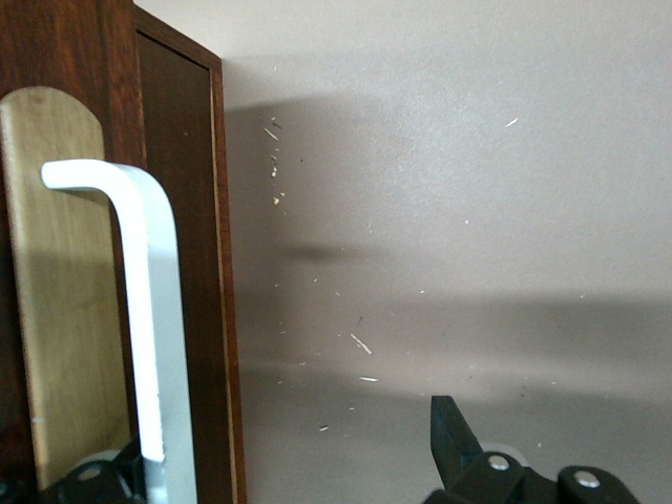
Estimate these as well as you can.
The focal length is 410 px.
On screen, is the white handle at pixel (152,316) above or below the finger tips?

above

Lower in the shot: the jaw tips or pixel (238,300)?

the jaw tips

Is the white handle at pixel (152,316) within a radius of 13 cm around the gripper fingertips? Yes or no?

yes

